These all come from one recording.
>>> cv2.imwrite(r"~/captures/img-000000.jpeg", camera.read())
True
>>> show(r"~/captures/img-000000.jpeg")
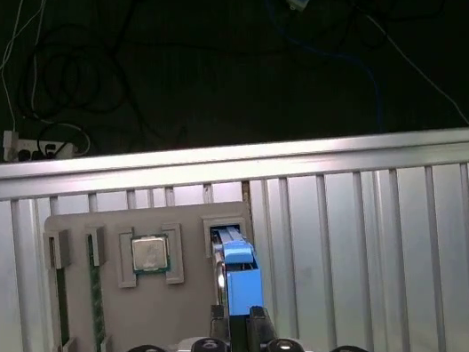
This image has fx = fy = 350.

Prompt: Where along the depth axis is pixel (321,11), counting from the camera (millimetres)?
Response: roughly 1234 mm

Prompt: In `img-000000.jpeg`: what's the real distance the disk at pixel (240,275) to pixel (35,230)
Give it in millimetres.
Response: roughly 252 mm

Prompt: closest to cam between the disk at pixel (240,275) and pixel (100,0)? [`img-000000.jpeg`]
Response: the disk at pixel (240,275)

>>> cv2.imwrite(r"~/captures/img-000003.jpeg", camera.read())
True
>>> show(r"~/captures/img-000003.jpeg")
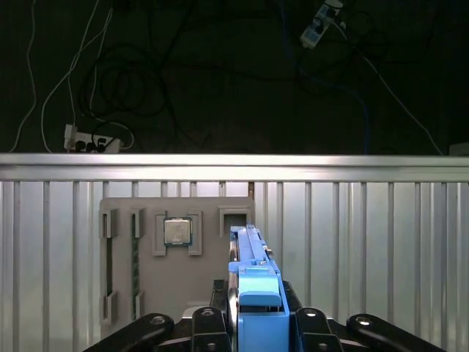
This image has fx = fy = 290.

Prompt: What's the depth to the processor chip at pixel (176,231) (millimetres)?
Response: roughly 377 mm

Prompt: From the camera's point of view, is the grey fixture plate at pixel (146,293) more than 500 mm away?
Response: no

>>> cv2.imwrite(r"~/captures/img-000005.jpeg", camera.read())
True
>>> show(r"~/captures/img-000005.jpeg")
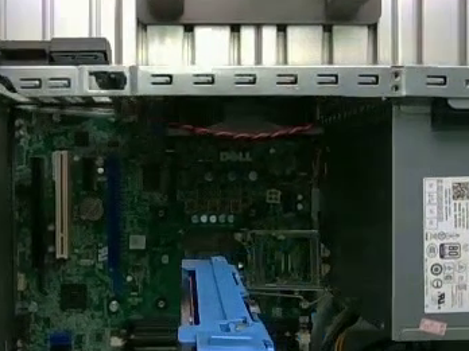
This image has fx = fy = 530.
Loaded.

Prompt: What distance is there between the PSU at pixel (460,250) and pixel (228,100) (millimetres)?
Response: roughly 158 mm

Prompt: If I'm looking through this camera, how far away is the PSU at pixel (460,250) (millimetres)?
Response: roughly 314 mm

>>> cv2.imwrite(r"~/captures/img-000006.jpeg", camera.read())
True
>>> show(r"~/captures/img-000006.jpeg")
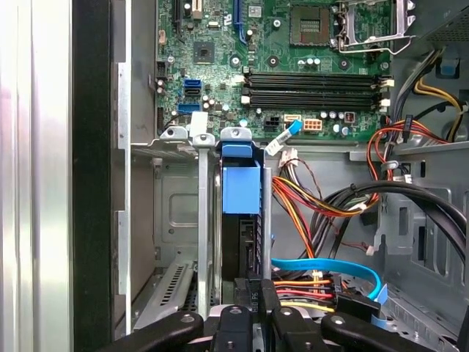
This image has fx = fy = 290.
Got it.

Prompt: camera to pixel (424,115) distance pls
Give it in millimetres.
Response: roughly 319 mm

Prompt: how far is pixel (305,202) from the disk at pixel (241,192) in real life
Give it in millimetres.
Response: roughly 105 mm

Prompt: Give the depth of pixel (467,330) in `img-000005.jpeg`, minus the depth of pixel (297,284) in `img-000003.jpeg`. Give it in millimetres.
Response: -88 mm

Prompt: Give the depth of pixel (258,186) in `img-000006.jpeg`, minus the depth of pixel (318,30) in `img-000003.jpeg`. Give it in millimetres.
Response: -1066 mm

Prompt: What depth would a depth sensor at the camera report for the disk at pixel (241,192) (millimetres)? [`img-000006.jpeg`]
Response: roughly 163 mm

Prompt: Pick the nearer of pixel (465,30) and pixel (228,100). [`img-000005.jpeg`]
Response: pixel (228,100)

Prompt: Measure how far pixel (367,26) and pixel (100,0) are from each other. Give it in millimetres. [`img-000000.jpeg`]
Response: roughly 923 mm

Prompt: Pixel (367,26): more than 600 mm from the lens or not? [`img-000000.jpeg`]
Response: yes

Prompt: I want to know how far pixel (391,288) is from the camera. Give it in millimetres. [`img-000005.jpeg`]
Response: roughly 312 mm

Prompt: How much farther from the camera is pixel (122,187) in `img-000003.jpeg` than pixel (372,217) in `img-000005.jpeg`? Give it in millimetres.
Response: 56 mm

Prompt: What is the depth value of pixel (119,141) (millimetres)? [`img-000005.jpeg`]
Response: roughly 430 mm

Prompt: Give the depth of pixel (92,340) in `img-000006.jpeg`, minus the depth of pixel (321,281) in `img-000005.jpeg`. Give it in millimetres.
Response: -280 mm

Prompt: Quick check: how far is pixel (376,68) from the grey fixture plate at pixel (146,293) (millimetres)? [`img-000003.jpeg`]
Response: roughly 1304 mm

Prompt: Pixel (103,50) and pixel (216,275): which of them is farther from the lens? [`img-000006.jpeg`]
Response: pixel (216,275)

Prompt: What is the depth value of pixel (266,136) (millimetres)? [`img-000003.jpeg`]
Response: roughly 1231 mm

